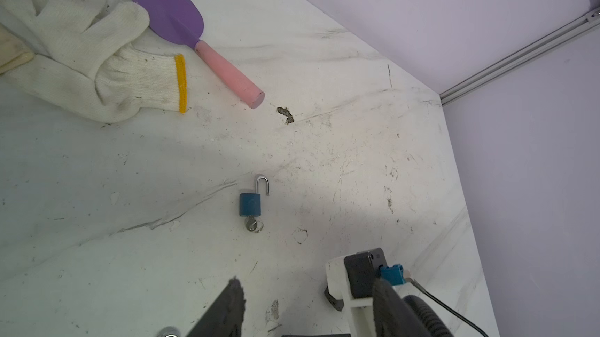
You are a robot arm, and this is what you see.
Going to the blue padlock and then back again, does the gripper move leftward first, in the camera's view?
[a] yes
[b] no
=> [a]
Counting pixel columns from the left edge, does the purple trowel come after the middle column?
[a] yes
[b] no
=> [b]
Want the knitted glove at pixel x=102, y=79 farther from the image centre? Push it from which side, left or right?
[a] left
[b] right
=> [b]
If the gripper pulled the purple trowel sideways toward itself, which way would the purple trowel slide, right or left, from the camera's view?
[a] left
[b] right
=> [b]
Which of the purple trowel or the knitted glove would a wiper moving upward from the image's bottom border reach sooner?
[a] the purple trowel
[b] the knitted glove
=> [b]
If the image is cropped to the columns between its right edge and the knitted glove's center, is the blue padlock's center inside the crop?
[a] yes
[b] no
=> [a]
